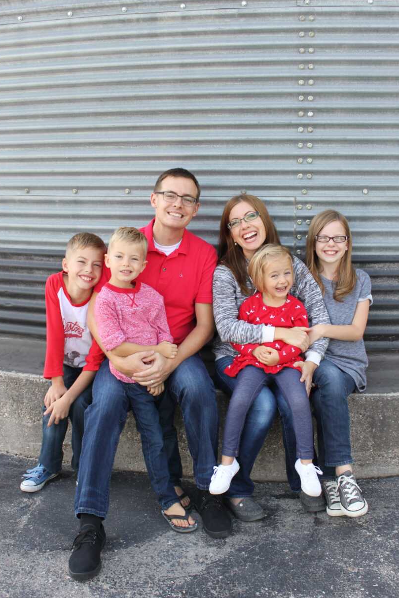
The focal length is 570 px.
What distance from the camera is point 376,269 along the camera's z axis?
155 inches

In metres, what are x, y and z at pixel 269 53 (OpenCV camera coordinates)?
(0.46, -1.60, 3.77)

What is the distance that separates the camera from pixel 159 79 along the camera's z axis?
3881 millimetres

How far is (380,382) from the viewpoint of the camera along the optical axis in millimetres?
3632

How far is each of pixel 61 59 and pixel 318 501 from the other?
3339 millimetres

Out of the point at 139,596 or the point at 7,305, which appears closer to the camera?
the point at 139,596

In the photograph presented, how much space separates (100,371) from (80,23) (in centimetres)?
243

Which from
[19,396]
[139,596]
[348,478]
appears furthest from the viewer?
[19,396]

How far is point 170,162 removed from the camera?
3955 mm

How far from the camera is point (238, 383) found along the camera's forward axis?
3142 mm

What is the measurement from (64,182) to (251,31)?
163 centimetres

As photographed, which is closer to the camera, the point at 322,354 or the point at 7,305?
the point at 322,354

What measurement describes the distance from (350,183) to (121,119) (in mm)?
1621

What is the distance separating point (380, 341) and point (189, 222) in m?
1.59

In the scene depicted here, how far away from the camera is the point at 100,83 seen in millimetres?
3967

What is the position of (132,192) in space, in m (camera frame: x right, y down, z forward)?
(-0.47, -0.74, 4.03)

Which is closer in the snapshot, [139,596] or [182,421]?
[139,596]

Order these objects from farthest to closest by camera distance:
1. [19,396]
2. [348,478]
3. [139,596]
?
[19,396] → [348,478] → [139,596]

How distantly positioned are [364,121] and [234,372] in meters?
1.89

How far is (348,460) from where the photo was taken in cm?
310

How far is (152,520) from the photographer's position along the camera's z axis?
10.1ft

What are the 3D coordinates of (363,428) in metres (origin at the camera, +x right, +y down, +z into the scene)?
(0.99, 0.78, 3.45)

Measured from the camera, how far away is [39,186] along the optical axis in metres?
4.20
